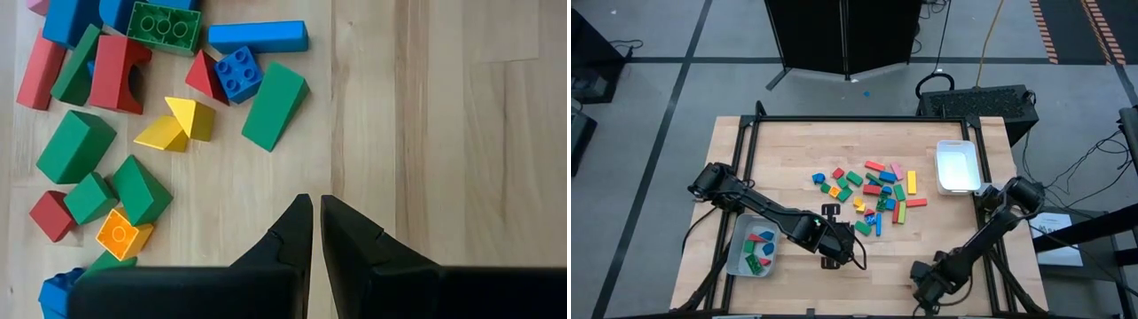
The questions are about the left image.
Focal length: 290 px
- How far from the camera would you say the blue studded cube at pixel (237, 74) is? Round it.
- ~22 centimetres
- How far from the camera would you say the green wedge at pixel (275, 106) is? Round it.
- ~22 centimetres
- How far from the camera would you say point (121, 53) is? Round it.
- ~23 centimetres
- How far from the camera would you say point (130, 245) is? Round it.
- ~24 centimetres
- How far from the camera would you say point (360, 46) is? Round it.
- ~22 centimetres
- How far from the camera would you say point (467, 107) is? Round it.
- ~21 centimetres
